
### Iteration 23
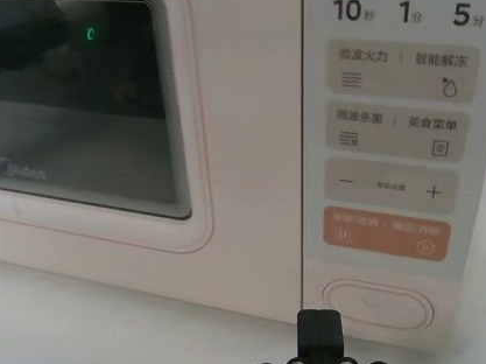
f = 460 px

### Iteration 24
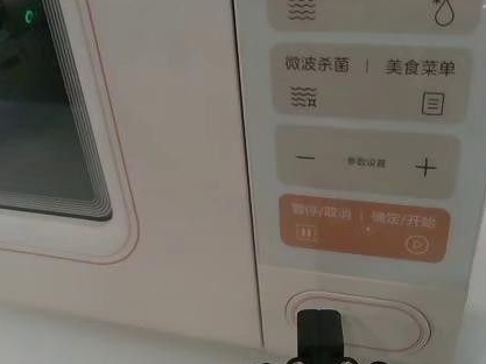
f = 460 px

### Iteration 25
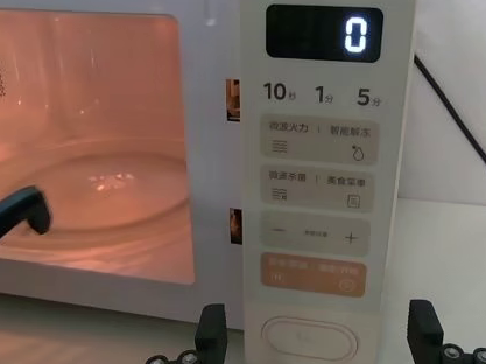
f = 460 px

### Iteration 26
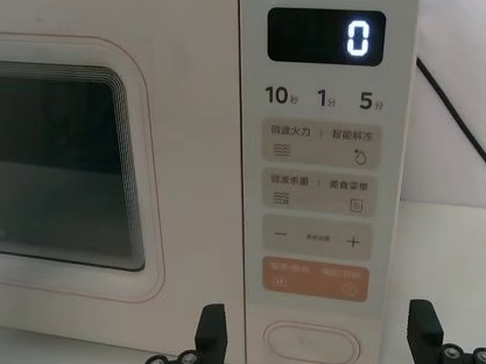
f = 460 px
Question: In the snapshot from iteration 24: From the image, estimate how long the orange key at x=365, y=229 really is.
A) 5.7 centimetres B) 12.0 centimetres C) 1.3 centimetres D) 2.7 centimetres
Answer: A) 5.7 centimetres

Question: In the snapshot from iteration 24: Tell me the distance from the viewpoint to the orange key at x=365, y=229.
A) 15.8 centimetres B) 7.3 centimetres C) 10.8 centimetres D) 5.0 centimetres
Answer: A) 15.8 centimetres

